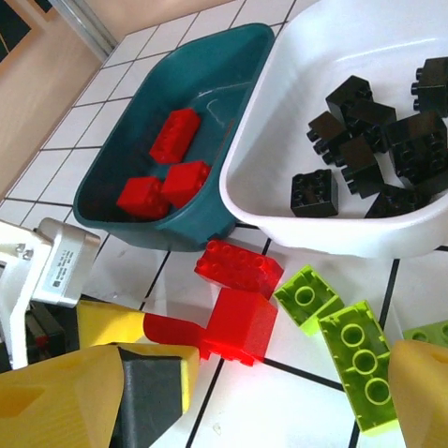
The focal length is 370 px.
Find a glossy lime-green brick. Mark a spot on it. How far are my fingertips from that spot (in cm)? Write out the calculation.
Where the fingertips would meet: pixel (253, 363), depth: about 9.3 cm
Glossy lime-green brick: pixel (306, 297), depth: about 24.3 cm
Forward = object depth - fingertip depth = 24.3 - 9.3 = 15.0 cm
Right of the fingertips: about 3.8 cm
Down from the fingertips: about 1.2 cm
Total distance = sqrt(forward^2 + right^2 + down^2) = sqrt(15.0^2 + 3.8^2 + 1.2^2) = 15.5 cm
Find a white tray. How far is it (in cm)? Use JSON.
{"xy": [375, 39], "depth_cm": 34.3}
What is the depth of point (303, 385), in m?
0.228
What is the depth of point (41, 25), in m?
0.681
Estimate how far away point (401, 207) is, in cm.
23.5
